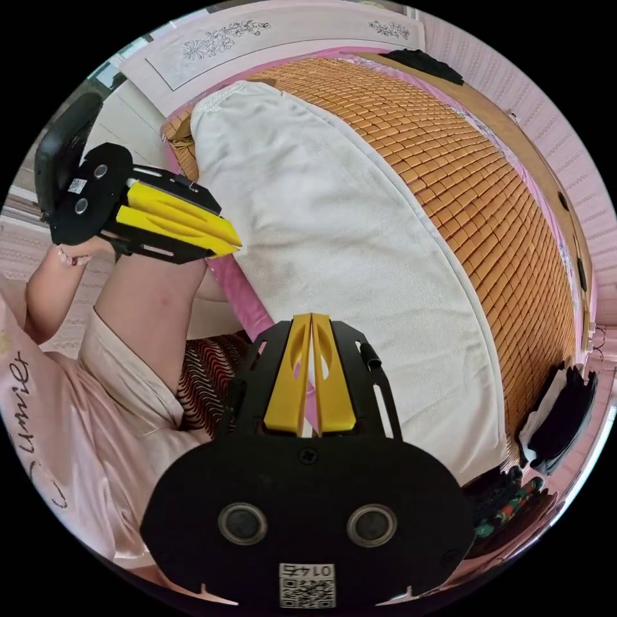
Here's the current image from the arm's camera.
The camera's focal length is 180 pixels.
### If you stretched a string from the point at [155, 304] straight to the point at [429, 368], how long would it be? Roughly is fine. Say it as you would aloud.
eighteen inches

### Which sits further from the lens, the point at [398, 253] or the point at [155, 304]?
the point at [155, 304]

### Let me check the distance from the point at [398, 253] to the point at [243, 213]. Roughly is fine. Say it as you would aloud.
nine inches

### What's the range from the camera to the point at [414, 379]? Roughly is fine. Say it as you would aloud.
nine inches

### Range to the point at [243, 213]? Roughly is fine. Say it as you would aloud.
ten inches

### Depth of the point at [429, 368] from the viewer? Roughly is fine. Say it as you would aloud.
nine inches

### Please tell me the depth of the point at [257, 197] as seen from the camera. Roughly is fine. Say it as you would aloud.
nine inches

